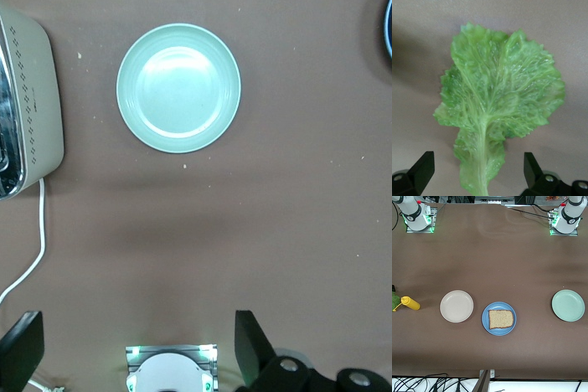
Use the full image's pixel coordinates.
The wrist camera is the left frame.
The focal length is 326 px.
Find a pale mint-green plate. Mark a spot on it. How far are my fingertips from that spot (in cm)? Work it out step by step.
Where the fingertips would meet: pixel (140, 316), depth ≈ 16.4 cm
Pale mint-green plate: pixel (178, 88), depth ≈ 53.5 cm
Ahead = object depth − fingertip depth = 53.5 − 16.4 = 37.1 cm
Right of the fingertips ≈ 3.8 cm
Down from the fingertips ≈ -23.7 cm
Total distance = √(ahead² + right² + down²) = √(37.1² + 3.8² + (-23.7)²) = 44.2 cm
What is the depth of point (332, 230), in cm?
61.2
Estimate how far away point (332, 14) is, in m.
0.51
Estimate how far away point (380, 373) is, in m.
0.71
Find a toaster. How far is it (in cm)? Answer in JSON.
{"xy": [33, 98], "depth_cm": 43.2}
